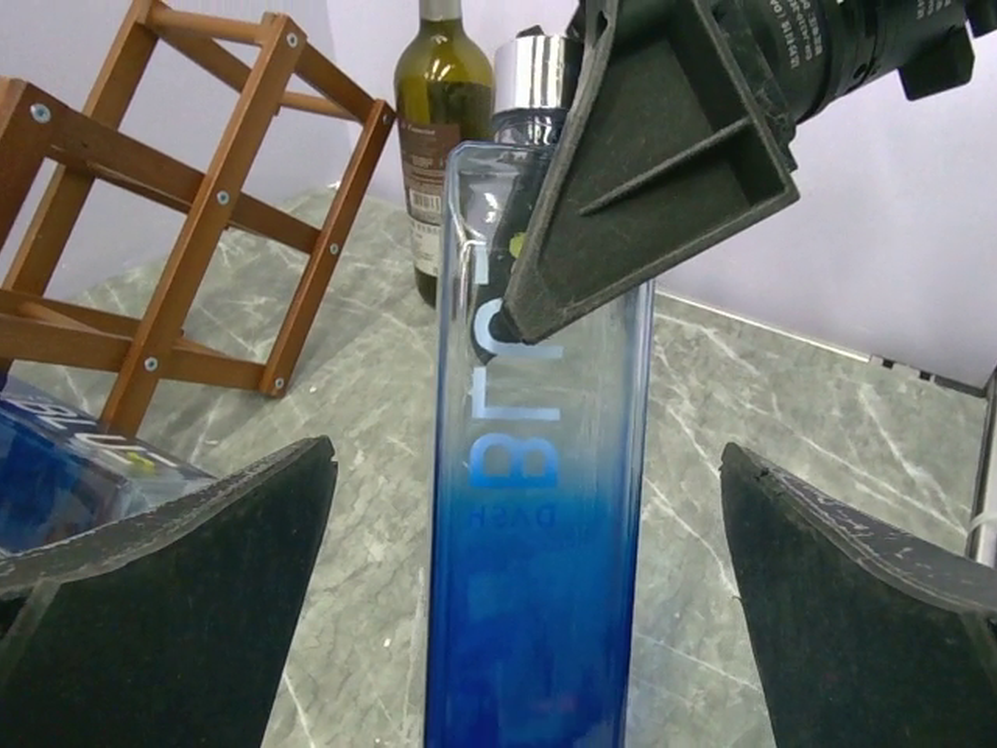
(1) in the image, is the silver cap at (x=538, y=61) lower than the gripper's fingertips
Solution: No.
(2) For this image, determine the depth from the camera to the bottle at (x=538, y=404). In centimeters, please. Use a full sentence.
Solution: Along the camera's viewing axis, the bottle at (x=538, y=404) is 19.0 cm out.
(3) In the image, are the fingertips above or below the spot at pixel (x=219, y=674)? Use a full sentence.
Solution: The fingertips appear above the spot at pixel (x=219, y=674) in the image.
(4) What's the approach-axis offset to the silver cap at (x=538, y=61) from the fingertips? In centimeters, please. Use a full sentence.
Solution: Measured along the approach axis, the fingertips are short of the silver cap at (x=538, y=61) by 11.4 cm.
